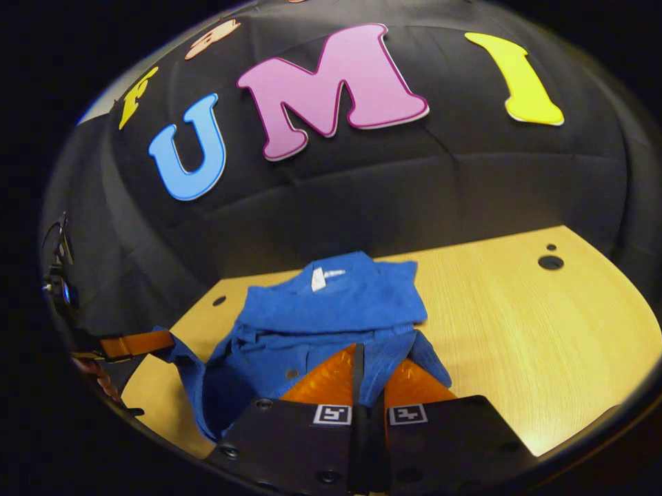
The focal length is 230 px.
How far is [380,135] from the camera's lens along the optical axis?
352mm

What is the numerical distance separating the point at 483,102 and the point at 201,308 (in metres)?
0.918

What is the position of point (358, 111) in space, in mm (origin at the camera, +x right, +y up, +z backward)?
(40, 284, -331)

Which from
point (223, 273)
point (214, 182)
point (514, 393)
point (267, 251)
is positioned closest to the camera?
point (514, 393)

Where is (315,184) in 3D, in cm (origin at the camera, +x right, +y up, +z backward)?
(-3.6, 15.2, -45.2)

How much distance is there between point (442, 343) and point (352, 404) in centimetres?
23.0

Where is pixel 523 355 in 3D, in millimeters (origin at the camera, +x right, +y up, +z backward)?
(227, -150, -157)

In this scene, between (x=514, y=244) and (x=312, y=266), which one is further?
(x=312, y=266)

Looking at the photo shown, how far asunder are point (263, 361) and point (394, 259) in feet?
1.231

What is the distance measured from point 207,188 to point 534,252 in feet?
2.651

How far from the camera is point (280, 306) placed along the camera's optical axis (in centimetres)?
42.8

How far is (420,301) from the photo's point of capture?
303mm

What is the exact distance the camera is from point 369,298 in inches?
14.53

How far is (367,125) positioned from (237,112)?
0.304 m

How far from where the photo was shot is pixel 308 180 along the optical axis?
1.475ft

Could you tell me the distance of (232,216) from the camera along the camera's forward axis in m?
0.560

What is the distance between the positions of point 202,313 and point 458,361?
0.643 meters

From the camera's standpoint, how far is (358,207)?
46.1 centimetres

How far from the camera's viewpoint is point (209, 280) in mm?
776

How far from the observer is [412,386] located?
0.081 meters

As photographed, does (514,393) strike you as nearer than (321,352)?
Yes

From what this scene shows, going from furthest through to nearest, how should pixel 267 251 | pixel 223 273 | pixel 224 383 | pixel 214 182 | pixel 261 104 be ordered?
pixel 223 273, pixel 267 251, pixel 214 182, pixel 261 104, pixel 224 383

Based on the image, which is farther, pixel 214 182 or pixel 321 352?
pixel 214 182
